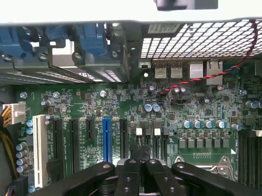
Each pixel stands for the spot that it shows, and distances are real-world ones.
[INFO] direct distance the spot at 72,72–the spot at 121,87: 9.1 centimetres
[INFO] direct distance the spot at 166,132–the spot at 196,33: 11.3 centimetres
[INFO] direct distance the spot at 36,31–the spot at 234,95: 21.3 centimetres
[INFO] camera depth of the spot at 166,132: 18.0 centimetres
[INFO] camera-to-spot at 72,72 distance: 11.5 centimetres
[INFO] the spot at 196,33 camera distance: 9.8 centimetres
